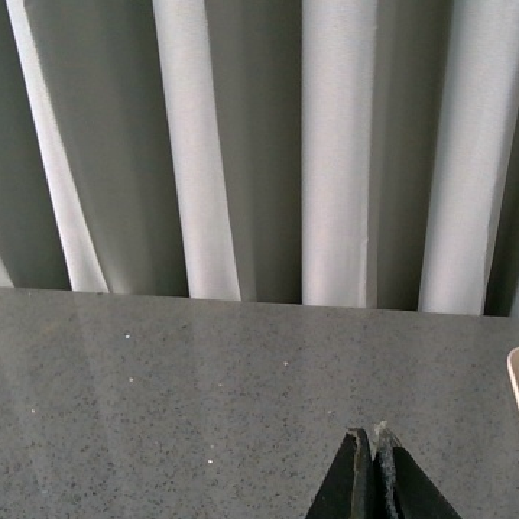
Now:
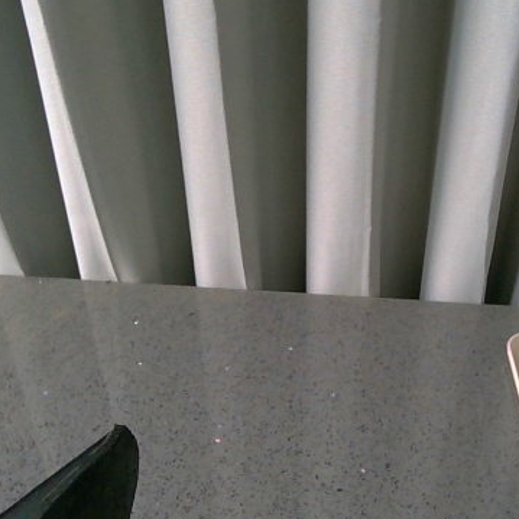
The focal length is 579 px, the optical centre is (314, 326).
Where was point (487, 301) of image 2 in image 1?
[487, 312]
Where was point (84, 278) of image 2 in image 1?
[75, 289]
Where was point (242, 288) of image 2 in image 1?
[236, 299]
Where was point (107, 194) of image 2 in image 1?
[98, 204]
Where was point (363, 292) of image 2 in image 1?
[360, 304]
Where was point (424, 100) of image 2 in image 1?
[421, 108]
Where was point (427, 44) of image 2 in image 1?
[424, 51]
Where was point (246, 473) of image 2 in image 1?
[239, 497]
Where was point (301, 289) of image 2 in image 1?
[297, 301]
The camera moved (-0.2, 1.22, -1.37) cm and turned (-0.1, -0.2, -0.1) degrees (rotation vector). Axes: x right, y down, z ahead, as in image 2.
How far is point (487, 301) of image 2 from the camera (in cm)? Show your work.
Match in image 1: (487, 312)
Lens distortion: small
Corrected for the turn = (487, 312) rotated by (0.1, 0.2, 0.1) degrees = (489, 311)
Parallax in y = 311 - 301 = 10 px
Pixels from centre = 311 - 326 = -15 px
Depth = (focal length · move down - pixels from centre · move ahead) / parallax = (579 · 1.22 - (-15) · (-1.37)) / 10 = (706.38 - 20.55) / 10 = 685.83 / 10 = 68.6 cm
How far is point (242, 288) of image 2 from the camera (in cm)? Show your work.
Match in image 1: (236, 299)
Lens distortion: small
Corrected for the turn = (236, 299) rotated by (0.1, 0.2, 0.1) degrees = (238, 298)
Parallax in y = 298 - 288 = 10 px
Pixels from centre = 298 - 326 = -28 px
Depth = (focal length · move down - pixels from centre · move ahead) / parallax = (579 · 1.22 - (-28) · (-1.37)) / 10 = (706.38 - 38.36) / 10 = 668.02 / 10 = 66.8 cm
